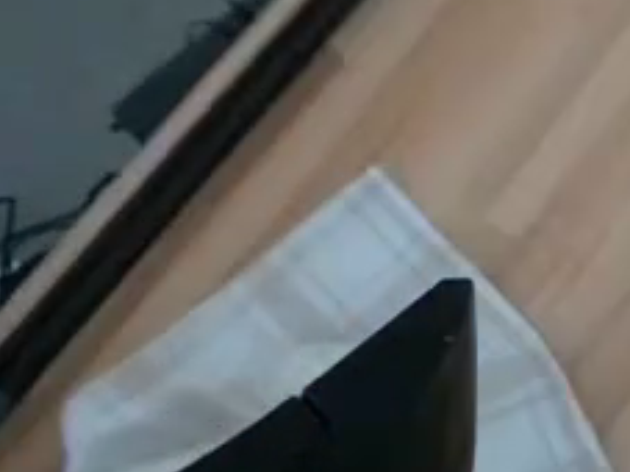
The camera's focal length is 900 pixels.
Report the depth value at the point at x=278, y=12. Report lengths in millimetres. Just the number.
522

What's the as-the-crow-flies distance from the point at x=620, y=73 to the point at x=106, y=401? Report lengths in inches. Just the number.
12.5

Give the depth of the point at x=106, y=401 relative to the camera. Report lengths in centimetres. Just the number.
47.6

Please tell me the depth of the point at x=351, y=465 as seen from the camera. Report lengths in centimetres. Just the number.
6.5

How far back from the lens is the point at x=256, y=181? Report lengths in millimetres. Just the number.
513

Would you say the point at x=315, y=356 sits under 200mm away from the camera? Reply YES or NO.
NO

